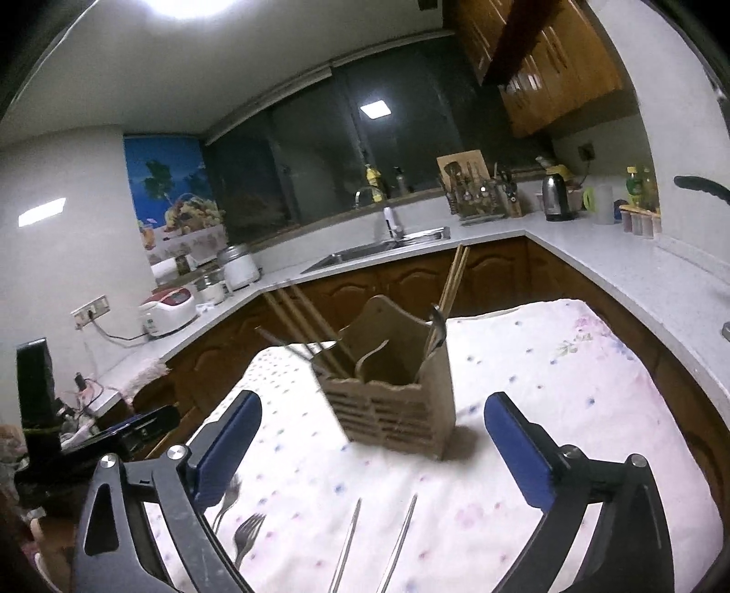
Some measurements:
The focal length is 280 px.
Of the point at 340,370 and the point at 175,362, the camera is farther from the point at 175,362.
As far as I can tell, the point at 403,369 is 0.336 m from the camera.
Of the point at 579,328 and the point at 351,268, the camera is closer to the point at 579,328.
The distance between the lens and the point at 413,295 is 1.347 m.
The point at 222,297 appears at a camera distance of 1.560 m.
Going straight from the point at 579,328 to the point at 403,369 covers 0.352 m.
